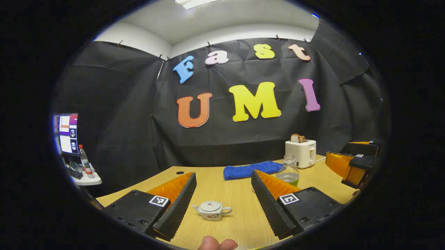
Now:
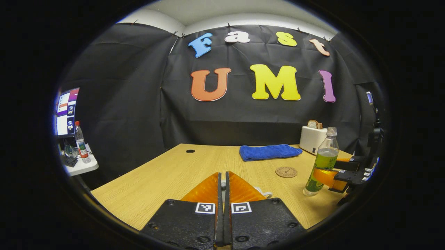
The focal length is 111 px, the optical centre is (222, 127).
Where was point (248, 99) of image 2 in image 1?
[229, 122]
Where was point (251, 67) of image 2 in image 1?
[230, 89]
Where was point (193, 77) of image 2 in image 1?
[178, 104]
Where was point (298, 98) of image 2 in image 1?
[278, 113]
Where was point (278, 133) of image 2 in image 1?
[262, 151]
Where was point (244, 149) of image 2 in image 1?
[227, 169]
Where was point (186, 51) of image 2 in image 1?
[171, 76]
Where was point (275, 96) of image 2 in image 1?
[255, 116]
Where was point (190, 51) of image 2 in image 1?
[175, 77]
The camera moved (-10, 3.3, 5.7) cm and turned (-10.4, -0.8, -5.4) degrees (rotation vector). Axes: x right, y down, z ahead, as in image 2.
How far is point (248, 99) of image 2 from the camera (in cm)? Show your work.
In image 1: (229, 122)
Lens distortion: too large to triangulate
Estimated depth ~ 68.1 cm
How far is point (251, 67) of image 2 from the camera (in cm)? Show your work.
In image 1: (230, 89)
Lens distortion: too large to triangulate
Estimated depth ~ 65.2 cm
